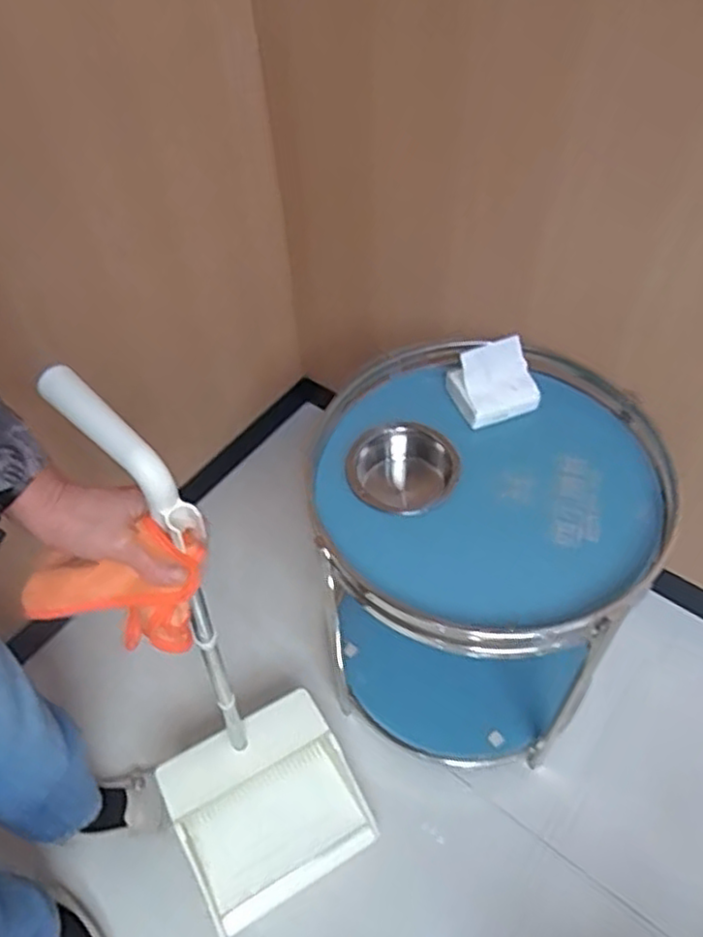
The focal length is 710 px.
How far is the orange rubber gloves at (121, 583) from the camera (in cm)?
55.0
